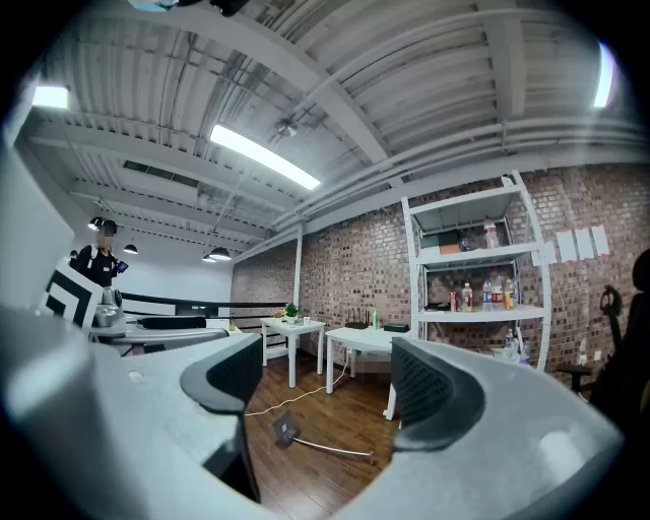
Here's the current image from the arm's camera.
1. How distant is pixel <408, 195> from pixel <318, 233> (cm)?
roughly 166.5 cm
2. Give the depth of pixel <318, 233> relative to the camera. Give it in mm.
roughly 2845 mm
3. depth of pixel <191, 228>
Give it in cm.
roughly 401.5 cm
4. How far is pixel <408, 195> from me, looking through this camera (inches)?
roughly 68.5 in
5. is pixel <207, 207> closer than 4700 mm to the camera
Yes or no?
yes
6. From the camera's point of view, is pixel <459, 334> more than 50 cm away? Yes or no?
yes
